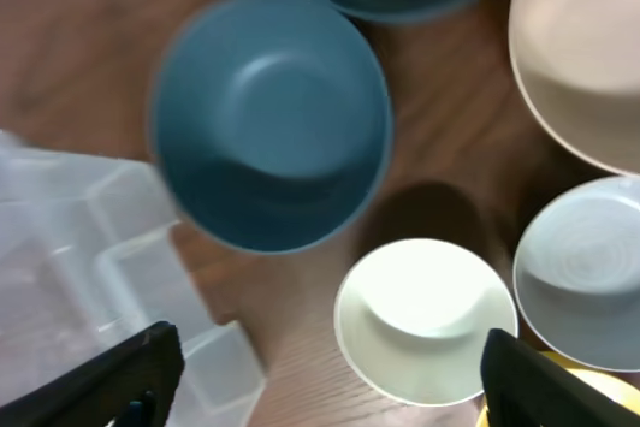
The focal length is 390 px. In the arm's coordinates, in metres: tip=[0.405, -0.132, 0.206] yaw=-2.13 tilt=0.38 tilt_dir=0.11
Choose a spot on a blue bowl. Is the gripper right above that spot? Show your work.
Blue bowl: at (272, 122)
Going straight down, the gripper lands at: (394, 224)
Gap right in the image ≈ -0.100 m
Gap up in the image ≈ 0.078 m
Image right, in the arm's axes = (cos(yaw), sin(yaw)) = (cos(-2.13), sin(-2.13)) = (-0.531, -0.848)
Image up, in the arm's axes = (-sin(yaw), cos(yaw)) = (0.848, -0.531)
Move = gap right · image right + gap up · image up = -0.100 · (-0.531, -0.848) + 0.078 · (0.848, -0.531) = (0.119, 0.043) m
Target = tip + move = (0.405, -0.132) + (0.119, 0.043) = (0.524, -0.089) m
Length of the move = √(0.119² + 0.043²) = 0.127 m
Lined up (within 0.02 m)? 0.127 ≥ 0.02, so no
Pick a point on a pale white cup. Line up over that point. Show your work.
Pale white cup: at (424, 298)
Going straight down, the gripper lands at: (394, 224)
Gap right in the image ≈ 0.024 m
Gap up in the image ≈ -0.057 m
Image right, in the arm's axes = (cos(yaw), sin(yaw)) = (cos(-2.13), sin(-2.13)) = (-0.531, -0.848)
Image up, in the arm's axes = (-sin(yaw), cos(yaw)) = (0.848, -0.531)
Move = gap right · image right + gap up · image up = 0.024 · (-0.531, -0.848) + (-0.057) · (0.848, -0.531) = (-0.061, 0.010) m
Target = tip + move = (0.405, -0.132) + (-0.061, 0.010) = (0.344, -0.122) m
Length of the move = √((-0.061)² + 0.010²) = 0.062 m
Already lined up (within 0.02 m)? 0.062 ≥ 0.02, so no
